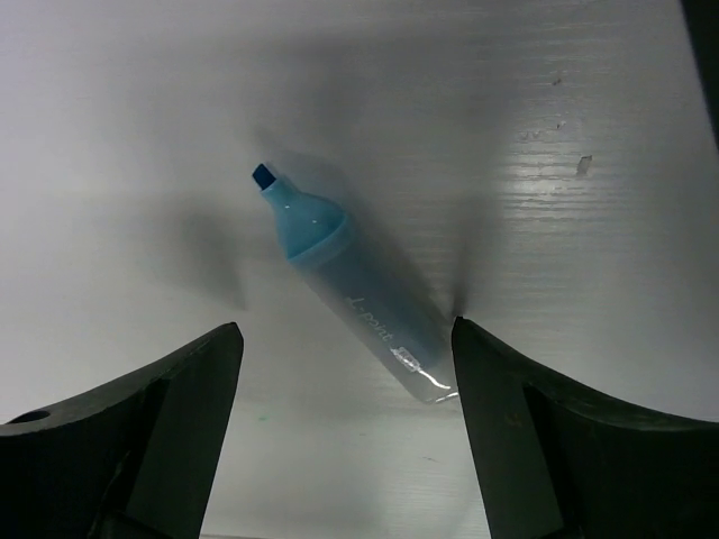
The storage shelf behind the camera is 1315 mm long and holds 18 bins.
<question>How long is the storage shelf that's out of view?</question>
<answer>1315 mm</answer>
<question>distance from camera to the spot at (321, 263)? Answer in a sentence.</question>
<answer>It's 132 millimetres away.</answer>
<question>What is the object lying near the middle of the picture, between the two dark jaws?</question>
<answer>A blue marker</answer>
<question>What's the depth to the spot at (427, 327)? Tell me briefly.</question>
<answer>154 millimetres.</answer>
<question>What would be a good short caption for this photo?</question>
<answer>Gripper poised over an uncapped marker</answer>
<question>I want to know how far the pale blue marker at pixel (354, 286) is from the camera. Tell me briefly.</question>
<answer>Maybe 137 millimetres.</answer>
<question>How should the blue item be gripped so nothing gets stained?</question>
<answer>By its barrel, away from the tip</answer>
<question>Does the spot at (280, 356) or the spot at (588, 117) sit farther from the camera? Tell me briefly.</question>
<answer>Looks like the spot at (280, 356).</answer>
